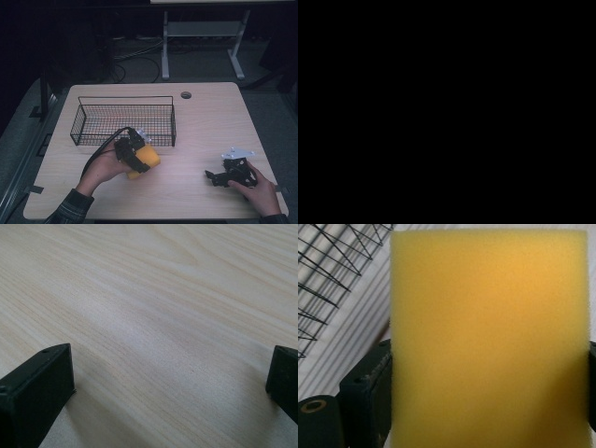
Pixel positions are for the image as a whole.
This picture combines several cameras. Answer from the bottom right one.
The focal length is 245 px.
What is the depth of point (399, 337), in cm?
7.9
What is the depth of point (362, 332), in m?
0.170
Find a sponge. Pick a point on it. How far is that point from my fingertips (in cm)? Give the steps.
Where the fingertips would meet: at (485, 353), depth: about 11.4 cm
Sponge: at (487, 353), depth: about 7.7 cm
Ahead = object depth - fingertip depth = 7.7 - 11.4 = -3.7 cm
Right of the fingertips: about -0.2 cm
Down from the fingertips: about -0.2 cm
Total distance = sqrt(ahead^2 + right^2 + down^2) = sqrt((-3.7)^2 + (-0.2)^2 + (-0.2)^2) = 3.7 cm
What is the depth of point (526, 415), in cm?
7.8
